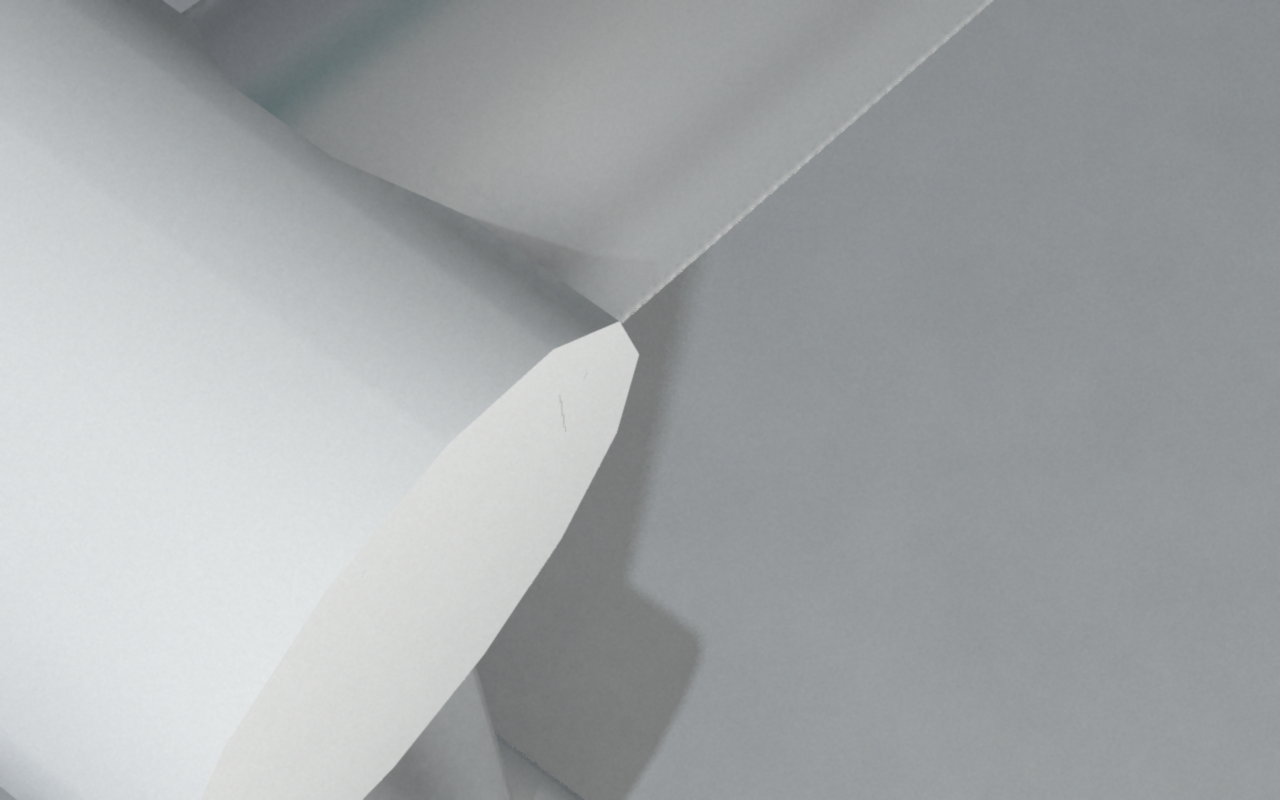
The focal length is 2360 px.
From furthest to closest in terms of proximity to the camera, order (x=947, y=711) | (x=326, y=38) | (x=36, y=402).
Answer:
(x=947, y=711), (x=326, y=38), (x=36, y=402)

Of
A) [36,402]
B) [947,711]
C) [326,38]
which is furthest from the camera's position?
[947,711]

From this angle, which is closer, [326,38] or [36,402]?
[36,402]

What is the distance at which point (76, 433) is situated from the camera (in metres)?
0.27

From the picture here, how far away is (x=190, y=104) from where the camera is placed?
0.29m

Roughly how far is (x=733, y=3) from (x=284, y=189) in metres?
0.08

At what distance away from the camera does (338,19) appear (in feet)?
1.00

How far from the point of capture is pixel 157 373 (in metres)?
0.27

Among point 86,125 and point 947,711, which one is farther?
point 947,711

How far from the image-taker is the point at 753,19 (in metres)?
0.33

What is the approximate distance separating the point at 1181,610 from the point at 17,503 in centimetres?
74.4

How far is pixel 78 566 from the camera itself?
26.6cm

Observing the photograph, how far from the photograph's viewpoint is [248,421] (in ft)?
0.87

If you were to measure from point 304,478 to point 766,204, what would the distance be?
759mm

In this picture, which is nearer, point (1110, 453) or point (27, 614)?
point (27, 614)

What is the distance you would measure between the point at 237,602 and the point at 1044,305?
30.28 inches

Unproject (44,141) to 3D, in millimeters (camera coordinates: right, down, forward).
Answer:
(-70, -30, 278)

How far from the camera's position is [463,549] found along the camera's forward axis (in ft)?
0.99

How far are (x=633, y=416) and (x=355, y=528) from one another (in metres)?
0.71

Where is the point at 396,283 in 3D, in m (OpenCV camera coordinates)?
(-0.029, -0.014, 0.279)

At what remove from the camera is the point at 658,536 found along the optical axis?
3.136 feet

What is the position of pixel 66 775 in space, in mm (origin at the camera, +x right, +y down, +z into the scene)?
(-67, 44, 276)

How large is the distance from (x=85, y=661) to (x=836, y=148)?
78.1 cm
